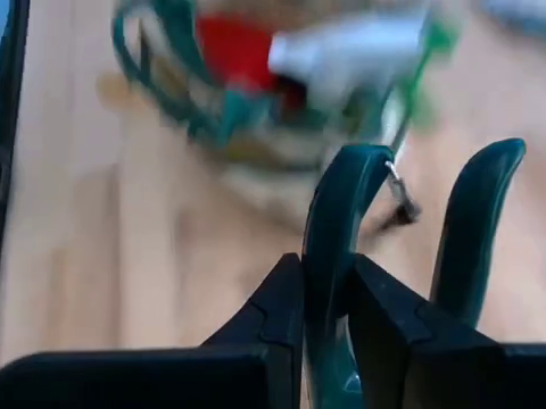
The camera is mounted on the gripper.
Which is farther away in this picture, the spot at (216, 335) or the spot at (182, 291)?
The spot at (182, 291).
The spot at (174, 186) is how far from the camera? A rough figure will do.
34 centimeters.
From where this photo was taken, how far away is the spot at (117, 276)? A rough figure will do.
30 centimeters.
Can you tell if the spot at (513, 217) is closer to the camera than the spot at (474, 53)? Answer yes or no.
Yes.
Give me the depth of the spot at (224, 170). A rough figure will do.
34 centimeters.
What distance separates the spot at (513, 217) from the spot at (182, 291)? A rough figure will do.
29 centimeters.
